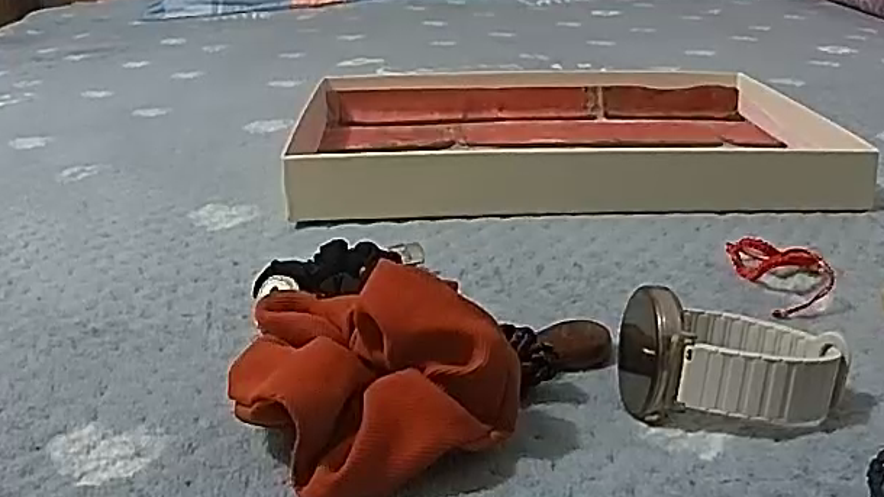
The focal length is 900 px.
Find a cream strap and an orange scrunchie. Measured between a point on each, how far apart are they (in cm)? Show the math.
Cream strap: pixel (765, 374), depth ≈ 25.0 cm
Orange scrunchie: pixel (386, 380), depth ≈ 25.3 cm
Gap across the image ≈ 11.4 cm
Depth gap = 25.3 - 25.0 = 0.3 cm
Total distance = √(gap across the image² + depth gap²) = √(11.4² + 0.3²) = 11.4 cm
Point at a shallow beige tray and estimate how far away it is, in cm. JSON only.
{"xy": [820, 171], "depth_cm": 43.8}
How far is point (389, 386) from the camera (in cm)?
25.1
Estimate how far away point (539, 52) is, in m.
1.000
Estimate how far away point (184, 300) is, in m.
0.387
